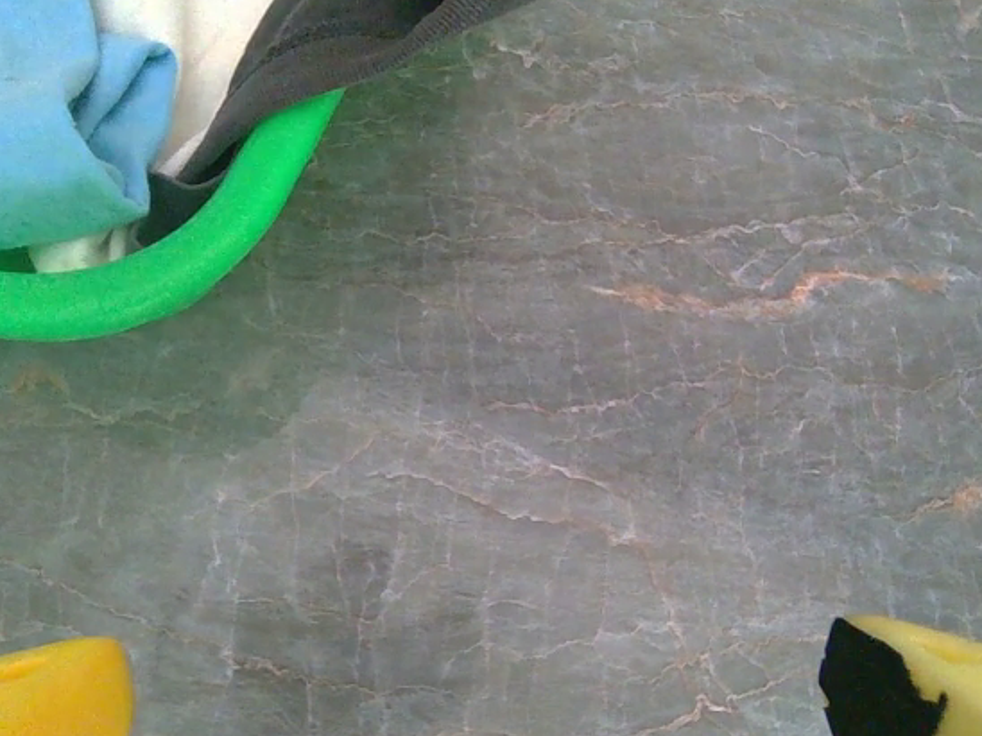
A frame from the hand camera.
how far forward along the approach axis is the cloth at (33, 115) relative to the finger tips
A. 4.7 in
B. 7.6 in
A
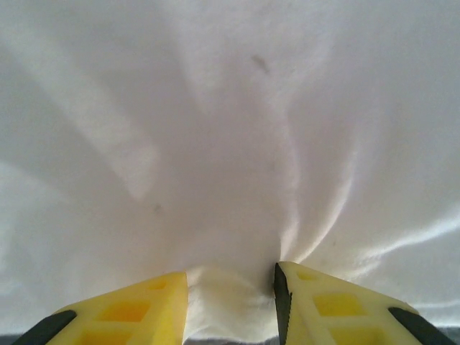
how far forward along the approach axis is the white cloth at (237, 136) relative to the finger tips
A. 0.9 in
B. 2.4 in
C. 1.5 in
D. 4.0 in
A
